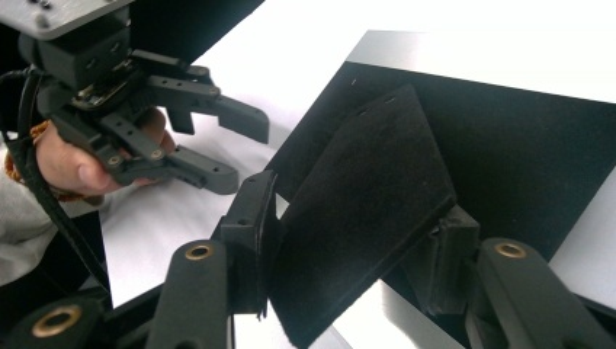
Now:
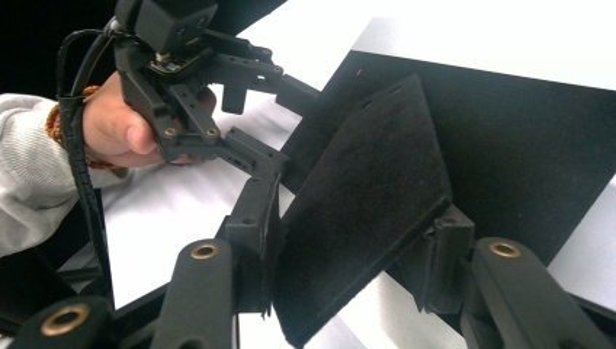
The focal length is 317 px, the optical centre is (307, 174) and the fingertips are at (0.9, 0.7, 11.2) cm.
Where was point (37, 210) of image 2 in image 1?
[16, 243]
